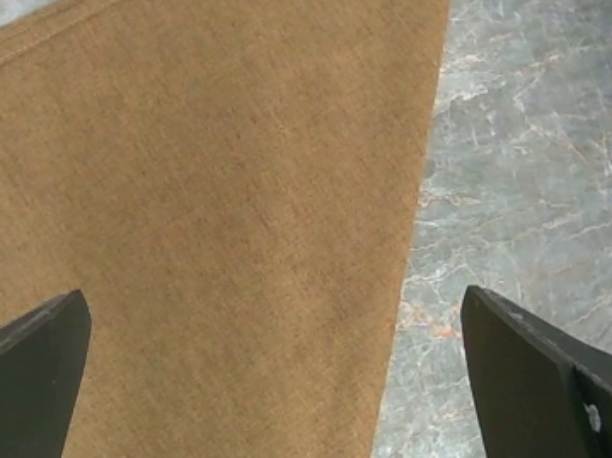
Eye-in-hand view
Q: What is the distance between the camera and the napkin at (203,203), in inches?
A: approx. 14.9 in
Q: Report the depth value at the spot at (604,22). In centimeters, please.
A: approx. 49.2 cm
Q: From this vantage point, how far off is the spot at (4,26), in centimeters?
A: approx. 35.2 cm
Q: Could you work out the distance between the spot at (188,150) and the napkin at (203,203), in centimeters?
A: approx. 3.1 cm
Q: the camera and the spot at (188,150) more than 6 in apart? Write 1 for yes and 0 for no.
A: 1
